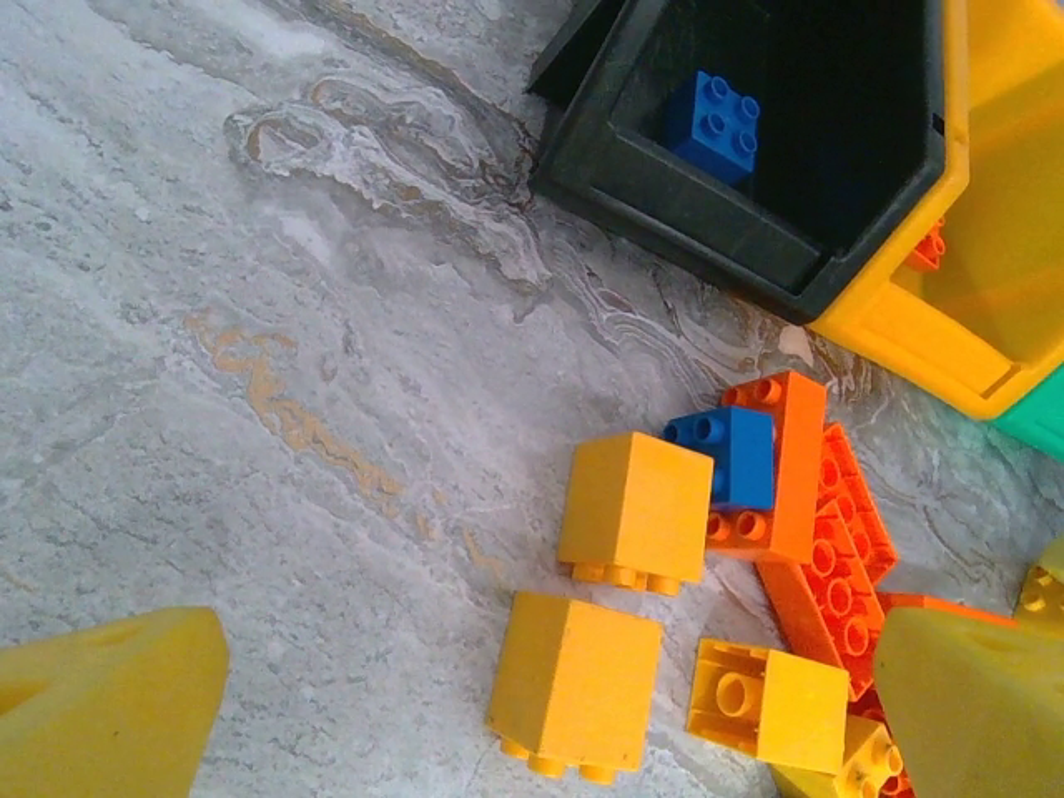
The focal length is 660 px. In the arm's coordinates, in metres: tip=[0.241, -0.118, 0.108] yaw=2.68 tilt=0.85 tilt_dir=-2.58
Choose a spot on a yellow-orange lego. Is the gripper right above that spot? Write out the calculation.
Yellow-orange lego: at (577, 664)
Where the gripper would land: (366, 609)
Offset right in the image ≈ 0.047 m
Offset up in the image ≈ -0.014 m
Image right, in the arm's axes = (cos(yaw), sin(yaw)) = (cos(2.68), sin(2.68)) = (-0.895, 0.445)
Image up, in the arm's axes = (-sin(yaw), cos(yaw)) = (-0.445, -0.895)
Move = offset right × image right + offset up × image up = 0.047 × (-0.895, 0.445) + (-0.014) × (-0.445, -0.895) = (-0.036, 0.033) m
Target = tip + move = (0.241, -0.118) + (-0.036, 0.033) = (0.205, -0.085) m
Distance to move = √((-0.036)² + 0.033²) = 0.049 m
Lined up (within 0.02 m)? 0.049 ≥ 0.02, so no
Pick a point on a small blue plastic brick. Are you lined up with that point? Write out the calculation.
Small blue plastic brick: at (710, 123)
Where the gripper would land: (366, 609)
Offset right in the image ≈ 0.107 m
Offset up in the image ≈ 0.168 m
Image right, in the arm's axes = (cos(yaw), sin(yaw)) = (cos(2.68), sin(2.68)) = (-0.895, 0.445)
Image up, in the arm's axes = (-sin(yaw), cos(yaw)) = (-0.445, -0.895)
Move = offset right × image right + offset up × image up = 0.107 × (-0.895, 0.445) + 0.168 × (-0.445, -0.895) = (-0.171, -0.103) m
Target = tip + move = (0.241, -0.118) + (-0.171, -0.103) = (0.070, -0.221) m
Distance to move = √((-0.171)² + (-0.103)²) = 0.200 m
Lined up (within 0.02 m)? 0.200 ≥ 0.02, so no
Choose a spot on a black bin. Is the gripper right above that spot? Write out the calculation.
Black bin: at (843, 73)
Where the gripper would land: (366, 609)
Offset right in the image ≈ 0.160 m
Offset up in the image ≈ 0.197 m
Image right, in the arm's axes = (cos(yaw), sin(yaw)) = (cos(2.68), sin(2.68)) = (-0.895, 0.445)
Image up, in the arm's axes = (-sin(yaw), cos(yaw)) = (-0.445, -0.895)
Move = offset right × image right + offset up × image up = 0.160 × (-0.895, 0.445) + 0.197 × (-0.445, -0.895) = (-0.231, -0.105) m
Target = tip + move = (0.241, -0.118) + (-0.231, -0.105) = (0.010, -0.223) m
Distance to move = √((-0.231)² + (-0.105)²) = 0.254 m
Lined up (within 0.02 m)? 0.254 ≥ 0.02, so no
